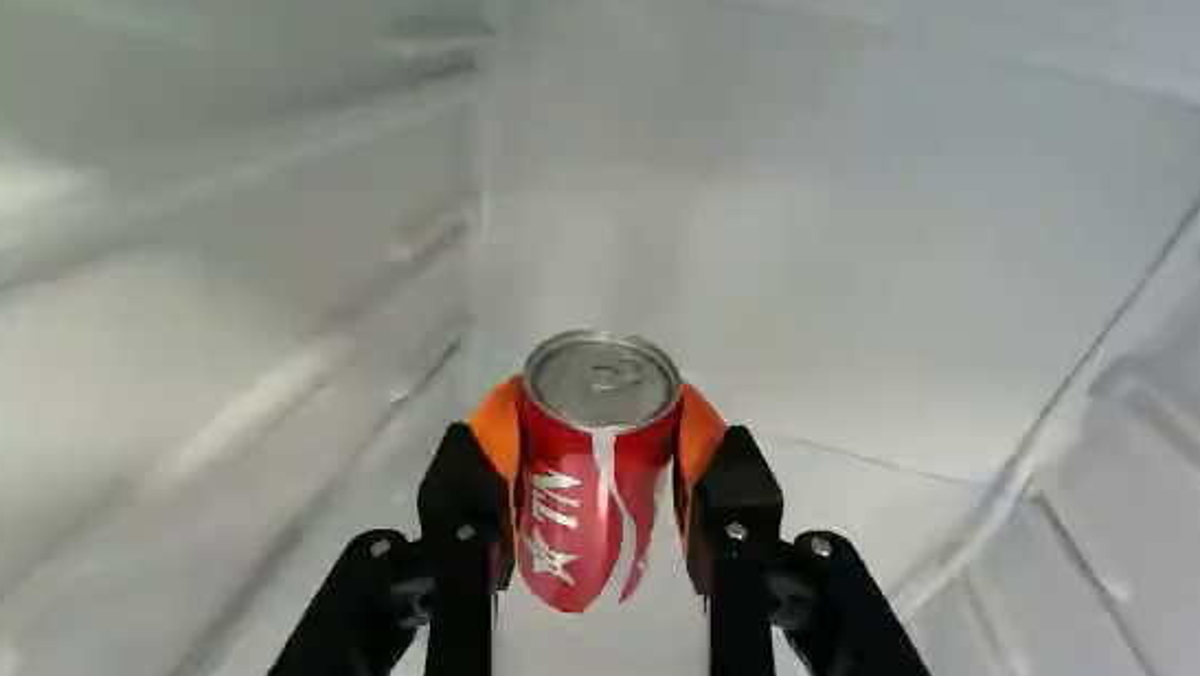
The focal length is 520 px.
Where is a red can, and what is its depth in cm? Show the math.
Location: (600, 396)
Endpoints: (594, 601), (602, 333)
Apparent size = sqrt((602 - 594)^2 + (601 - 333)^2) = 268 px
Real size ≈ 9.8 cm
Depth = focal length * real size / apparent size = 520 * 9.8 / 268 = 19.0 cm
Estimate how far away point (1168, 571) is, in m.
0.233
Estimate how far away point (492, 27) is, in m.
0.276
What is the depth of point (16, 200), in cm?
9.3
